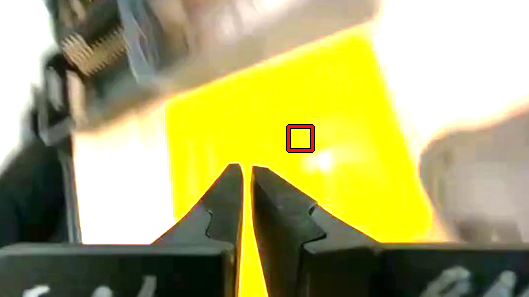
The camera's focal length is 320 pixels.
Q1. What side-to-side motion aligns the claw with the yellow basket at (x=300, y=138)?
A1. Right by 0.052 m.

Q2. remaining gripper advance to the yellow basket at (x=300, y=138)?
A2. 0.131 m.

